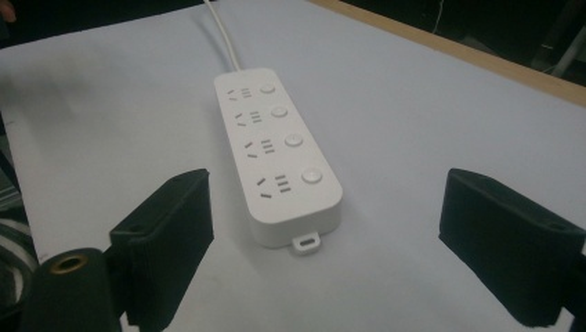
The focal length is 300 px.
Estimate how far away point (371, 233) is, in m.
0.222
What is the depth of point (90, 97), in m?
0.347
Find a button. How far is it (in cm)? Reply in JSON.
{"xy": [311, 176], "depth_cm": 21.8}
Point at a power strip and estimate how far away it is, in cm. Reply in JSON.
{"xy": [292, 187], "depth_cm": 21.2}
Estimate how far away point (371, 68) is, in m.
0.395
